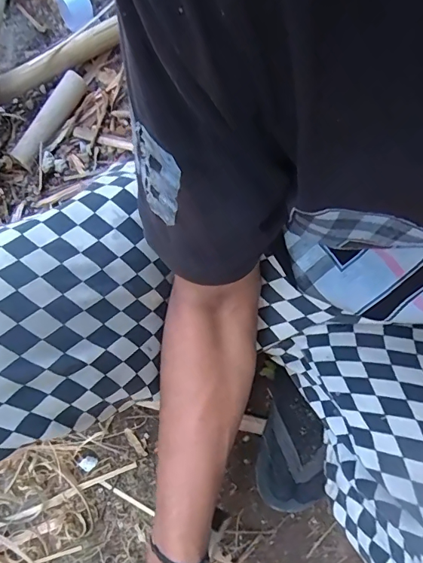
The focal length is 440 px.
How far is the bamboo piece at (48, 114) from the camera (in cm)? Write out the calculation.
Edges: (80, 76), (19, 164)
True span ~ 18.3 cm
Span in the image = sqrt((80 - 19)**2 + (164 - 76)**2) = 107 px
Distance = focal length * true span / span in the image = 440 * 18.3 / 107 = 75.3 cm
